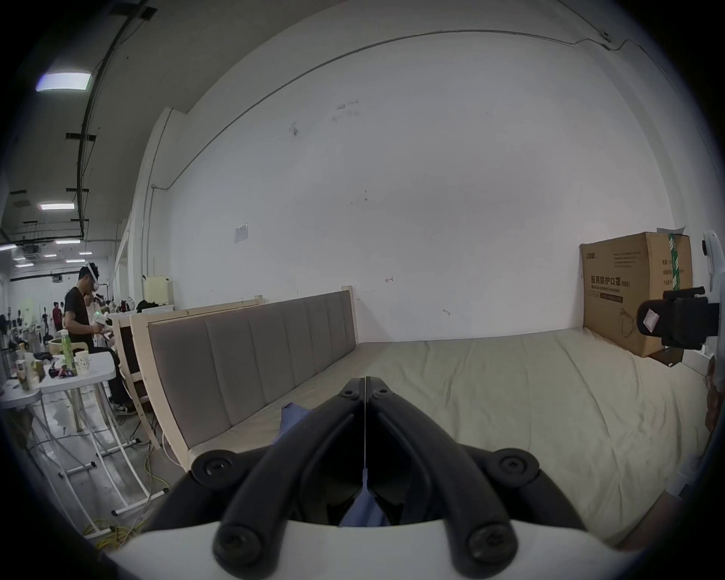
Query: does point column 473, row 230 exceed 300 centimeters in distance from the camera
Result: no
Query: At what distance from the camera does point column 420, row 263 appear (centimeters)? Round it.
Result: about 124 centimeters
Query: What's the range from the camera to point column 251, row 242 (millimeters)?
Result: about 1753 millimeters
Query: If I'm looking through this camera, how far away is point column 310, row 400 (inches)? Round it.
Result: about 27 inches
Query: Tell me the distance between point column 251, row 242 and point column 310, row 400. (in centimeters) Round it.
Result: about 158 centimeters
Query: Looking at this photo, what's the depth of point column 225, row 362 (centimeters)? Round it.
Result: about 53 centimeters
